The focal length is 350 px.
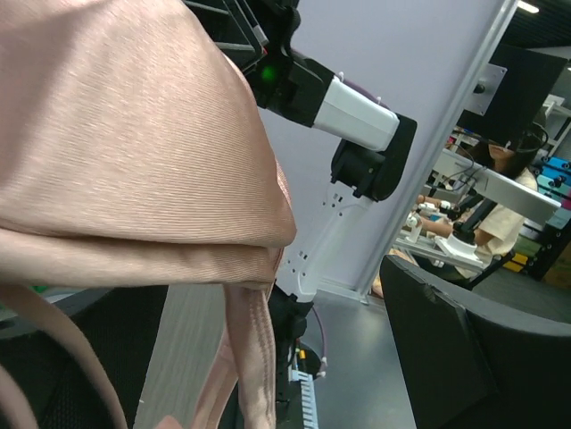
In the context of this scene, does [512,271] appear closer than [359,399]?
No

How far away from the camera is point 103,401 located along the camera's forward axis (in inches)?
3.56

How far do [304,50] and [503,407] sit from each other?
73.9 centimetres

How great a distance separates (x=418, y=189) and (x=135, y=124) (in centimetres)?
82.8

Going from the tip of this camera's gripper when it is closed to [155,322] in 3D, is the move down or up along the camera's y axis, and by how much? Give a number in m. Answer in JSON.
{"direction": "down", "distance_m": 0.021}

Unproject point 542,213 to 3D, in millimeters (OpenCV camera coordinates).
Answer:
(667, -9, 903)

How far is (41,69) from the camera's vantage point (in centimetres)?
5.6

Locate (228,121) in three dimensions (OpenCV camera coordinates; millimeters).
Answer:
(-14, -23, 83)

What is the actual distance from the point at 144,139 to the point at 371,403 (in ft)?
2.207

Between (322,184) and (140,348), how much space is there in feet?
2.418

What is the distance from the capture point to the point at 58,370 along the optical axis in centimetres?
7.2

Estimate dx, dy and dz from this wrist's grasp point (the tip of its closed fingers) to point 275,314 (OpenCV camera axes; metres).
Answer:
(-0.014, 0.135, 0.402)

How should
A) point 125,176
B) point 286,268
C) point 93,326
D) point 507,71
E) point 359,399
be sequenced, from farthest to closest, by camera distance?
point 507,71, point 359,399, point 286,268, point 93,326, point 125,176

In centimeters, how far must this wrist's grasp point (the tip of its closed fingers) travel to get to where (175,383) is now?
46.4

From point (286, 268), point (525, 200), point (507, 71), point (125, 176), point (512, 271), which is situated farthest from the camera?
point (512, 271)

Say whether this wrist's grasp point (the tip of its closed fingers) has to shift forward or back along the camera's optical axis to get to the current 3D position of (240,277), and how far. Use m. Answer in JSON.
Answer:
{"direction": "back", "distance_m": 0.059}

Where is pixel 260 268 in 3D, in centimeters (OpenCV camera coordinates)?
(-0.7, 1.4, 9.6)

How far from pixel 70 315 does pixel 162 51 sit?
62 mm

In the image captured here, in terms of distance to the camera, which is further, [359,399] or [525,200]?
[525,200]

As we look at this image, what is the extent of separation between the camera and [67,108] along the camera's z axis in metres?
0.056

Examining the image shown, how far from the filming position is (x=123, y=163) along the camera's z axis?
0.061 meters

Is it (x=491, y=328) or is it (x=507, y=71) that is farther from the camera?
(x=507, y=71)

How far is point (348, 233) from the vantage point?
548mm

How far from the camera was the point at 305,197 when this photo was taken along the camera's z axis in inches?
33.16

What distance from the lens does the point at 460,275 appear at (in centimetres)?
148.8

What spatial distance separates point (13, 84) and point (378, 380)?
2.424ft

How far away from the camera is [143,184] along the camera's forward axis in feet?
0.209
